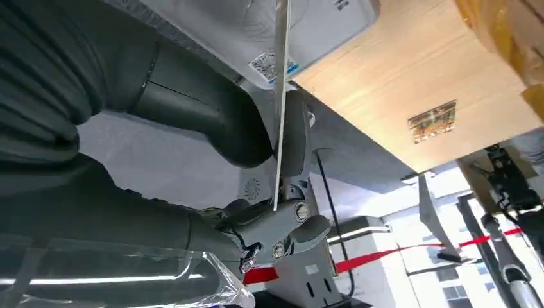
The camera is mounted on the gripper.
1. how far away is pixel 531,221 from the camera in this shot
Roughly 53.6 in from the viewpoint.
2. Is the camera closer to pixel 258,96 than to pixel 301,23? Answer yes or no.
no
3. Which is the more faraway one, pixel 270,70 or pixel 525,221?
Pixel 525,221, I'd say.
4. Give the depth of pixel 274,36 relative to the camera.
Its depth is about 5.9 in.
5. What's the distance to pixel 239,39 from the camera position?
5.8 in.
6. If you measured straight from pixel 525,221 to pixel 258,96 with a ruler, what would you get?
My estimate is 57.7 in.
